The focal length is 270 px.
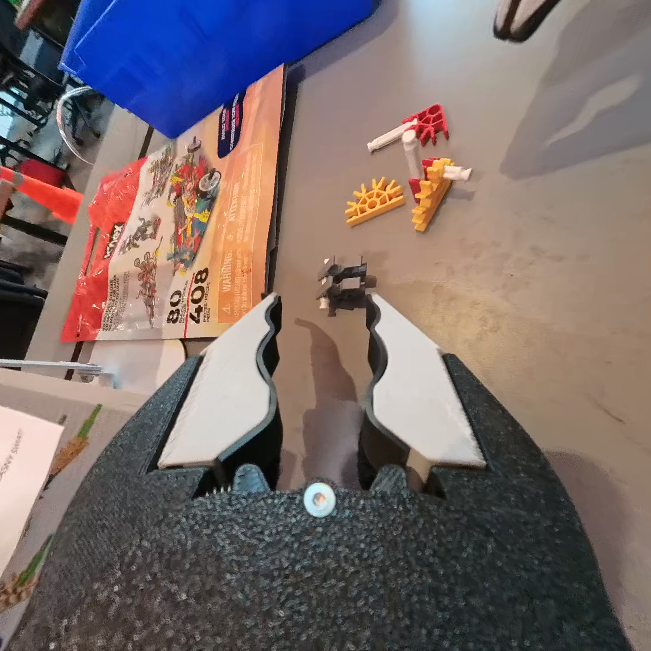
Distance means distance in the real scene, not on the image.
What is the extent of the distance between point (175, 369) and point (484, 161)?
26.6 cm

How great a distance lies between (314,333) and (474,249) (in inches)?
4.06

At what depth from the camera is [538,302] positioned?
0.125 meters

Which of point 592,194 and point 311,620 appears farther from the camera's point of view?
point 592,194

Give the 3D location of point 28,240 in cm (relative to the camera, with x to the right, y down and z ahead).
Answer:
(-350.6, -99.9, 322.6)

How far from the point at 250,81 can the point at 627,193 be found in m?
0.314

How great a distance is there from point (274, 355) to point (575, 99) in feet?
0.633

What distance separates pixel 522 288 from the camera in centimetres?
13.0

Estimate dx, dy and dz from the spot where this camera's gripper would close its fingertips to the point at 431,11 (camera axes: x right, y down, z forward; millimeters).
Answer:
(74, -203, 39)

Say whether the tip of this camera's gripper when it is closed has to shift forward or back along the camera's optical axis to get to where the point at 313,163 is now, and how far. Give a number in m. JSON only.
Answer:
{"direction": "forward", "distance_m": 0.062}

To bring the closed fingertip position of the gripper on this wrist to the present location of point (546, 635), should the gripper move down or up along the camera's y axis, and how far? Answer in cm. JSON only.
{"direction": "down", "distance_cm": 5.8}

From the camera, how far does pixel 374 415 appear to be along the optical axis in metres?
0.072

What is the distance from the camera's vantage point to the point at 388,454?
0.070m

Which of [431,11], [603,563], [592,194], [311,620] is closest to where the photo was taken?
[311,620]

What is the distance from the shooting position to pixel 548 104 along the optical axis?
0.464 ft

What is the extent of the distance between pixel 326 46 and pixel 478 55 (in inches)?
5.52

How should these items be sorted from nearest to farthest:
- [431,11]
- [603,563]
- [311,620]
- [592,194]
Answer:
[311,620], [603,563], [592,194], [431,11]

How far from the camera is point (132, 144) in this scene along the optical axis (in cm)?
40.2

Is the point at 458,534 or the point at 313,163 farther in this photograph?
the point at 313,163

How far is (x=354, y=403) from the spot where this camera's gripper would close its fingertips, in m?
0.063

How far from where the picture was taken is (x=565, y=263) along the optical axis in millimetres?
124

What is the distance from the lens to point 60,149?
3.367 metres

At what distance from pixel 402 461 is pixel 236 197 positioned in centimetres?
22.5

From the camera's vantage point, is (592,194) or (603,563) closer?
(603,563)

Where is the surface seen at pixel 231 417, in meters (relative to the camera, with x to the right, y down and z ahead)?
(-0.025, 0.024, 0.072)

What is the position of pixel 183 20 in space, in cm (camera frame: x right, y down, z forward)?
(-11.4, -24.5, 22.0)

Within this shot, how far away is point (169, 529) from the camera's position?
0.047 m
